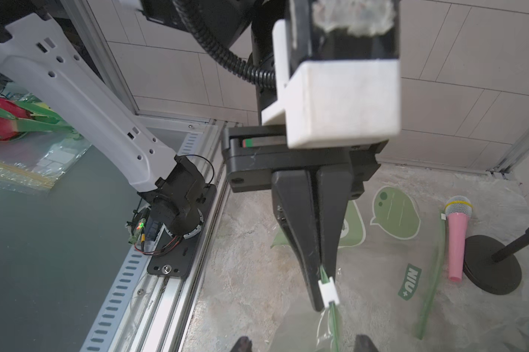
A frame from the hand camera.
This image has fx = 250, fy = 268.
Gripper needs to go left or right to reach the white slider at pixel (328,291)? right
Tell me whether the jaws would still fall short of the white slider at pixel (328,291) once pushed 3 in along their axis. nope
